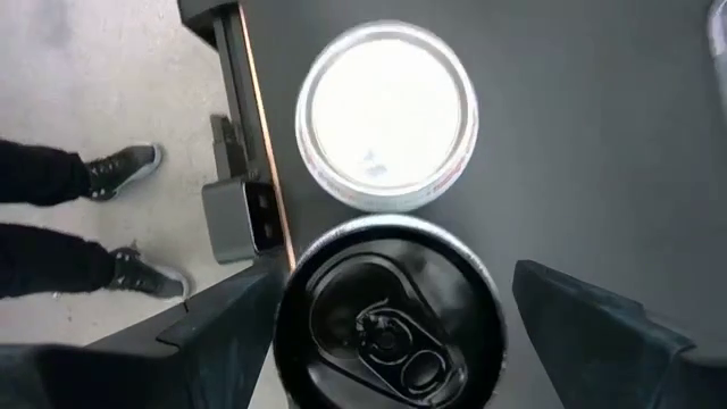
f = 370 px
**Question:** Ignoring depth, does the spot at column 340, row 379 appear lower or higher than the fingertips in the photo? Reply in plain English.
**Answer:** In the photo, the spot at column 340, row 379 appears lower than the fingertips.

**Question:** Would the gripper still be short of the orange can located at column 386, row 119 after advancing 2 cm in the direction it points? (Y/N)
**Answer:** Y.

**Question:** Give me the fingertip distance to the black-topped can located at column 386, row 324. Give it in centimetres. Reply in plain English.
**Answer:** The black-topped can located at column 386, row 324 is 2.8 cm away.

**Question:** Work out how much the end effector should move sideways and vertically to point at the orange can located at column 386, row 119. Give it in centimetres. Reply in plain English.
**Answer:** Roughly 0.3 cm to the left and 3.9 cm up.

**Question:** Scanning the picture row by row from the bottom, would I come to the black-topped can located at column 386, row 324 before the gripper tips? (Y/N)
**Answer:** Y.

